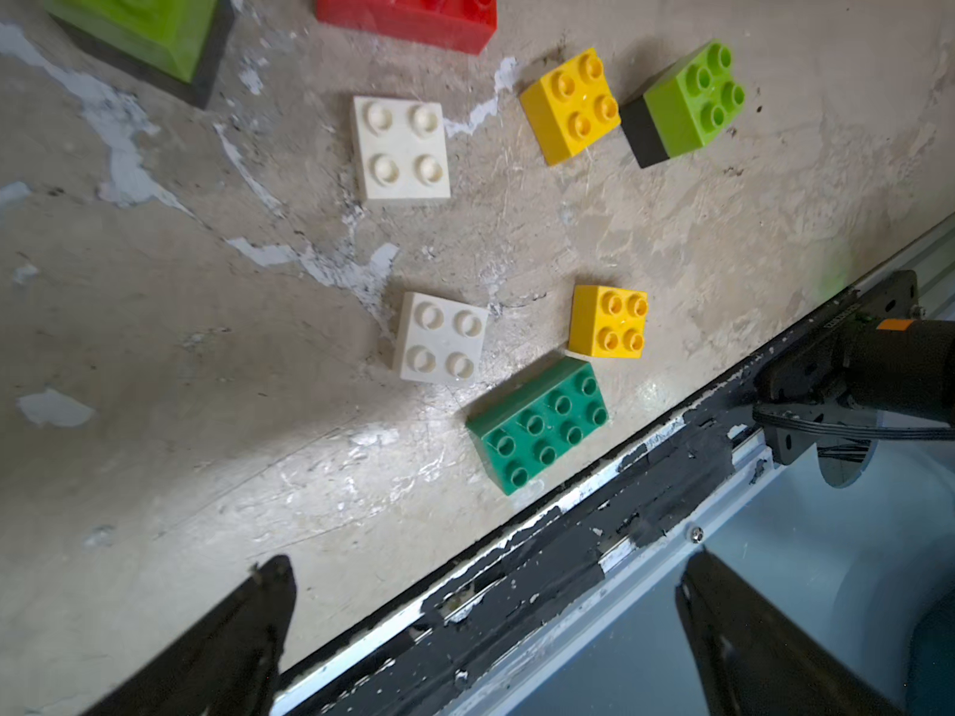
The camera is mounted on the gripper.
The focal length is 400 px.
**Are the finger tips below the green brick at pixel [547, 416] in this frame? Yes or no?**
Yes

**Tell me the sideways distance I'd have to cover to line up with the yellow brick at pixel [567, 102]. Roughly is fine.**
Right by 3 cm

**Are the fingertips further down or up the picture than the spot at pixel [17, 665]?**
Up

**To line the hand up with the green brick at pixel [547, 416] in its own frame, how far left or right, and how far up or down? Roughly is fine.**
Right by 2 cm, down by 2 cm

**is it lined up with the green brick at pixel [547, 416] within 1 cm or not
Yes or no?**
No

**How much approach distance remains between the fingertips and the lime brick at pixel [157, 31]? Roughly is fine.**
About 6 cm

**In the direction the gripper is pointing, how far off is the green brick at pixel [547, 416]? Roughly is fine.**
About 9 cm

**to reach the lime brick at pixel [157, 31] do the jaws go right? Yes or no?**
No

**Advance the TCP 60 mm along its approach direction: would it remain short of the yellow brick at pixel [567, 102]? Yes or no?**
Yes

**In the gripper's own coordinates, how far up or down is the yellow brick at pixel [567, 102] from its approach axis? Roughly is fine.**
Up by 10 cm

